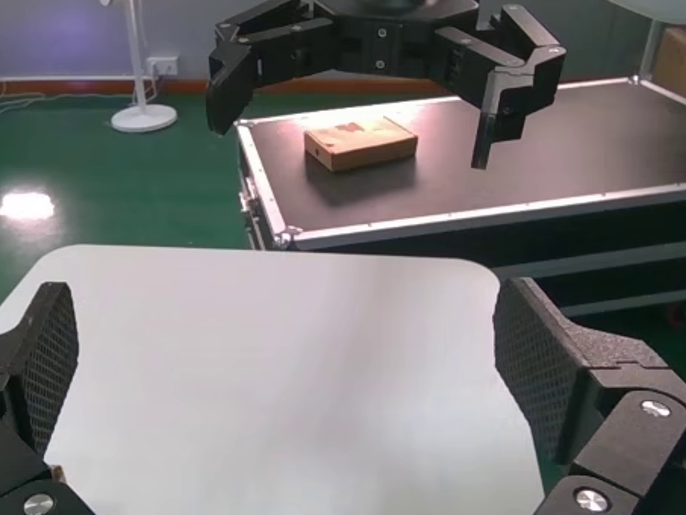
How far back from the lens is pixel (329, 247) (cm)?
138.6 centimetres.
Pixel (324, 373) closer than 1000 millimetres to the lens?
Yes.
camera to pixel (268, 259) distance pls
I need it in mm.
823 millimetres.
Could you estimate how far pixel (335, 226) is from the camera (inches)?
55.2 inches.
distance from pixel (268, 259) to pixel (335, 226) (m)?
0.587 metres.
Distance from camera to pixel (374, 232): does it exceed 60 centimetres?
Yes.
